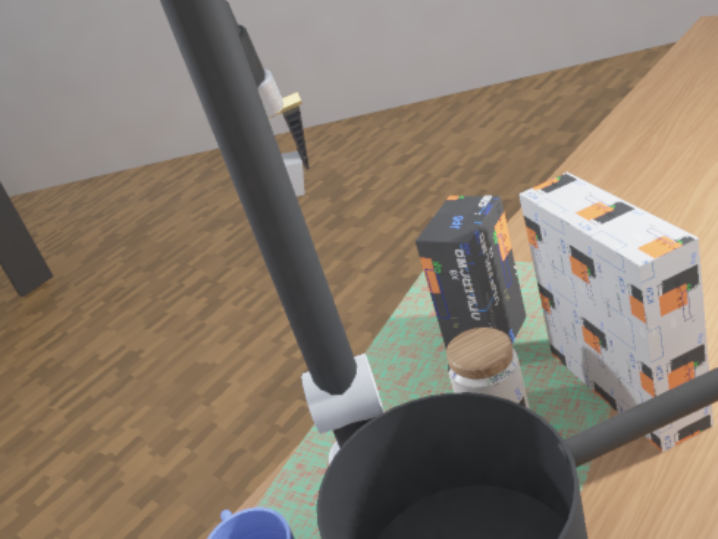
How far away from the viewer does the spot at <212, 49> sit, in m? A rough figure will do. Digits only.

0.52

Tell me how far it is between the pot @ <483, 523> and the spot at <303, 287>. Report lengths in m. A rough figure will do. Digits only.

0.27

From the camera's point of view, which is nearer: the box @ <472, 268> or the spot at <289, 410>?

box @ <472, 268>

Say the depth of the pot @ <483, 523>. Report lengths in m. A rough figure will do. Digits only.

0.68

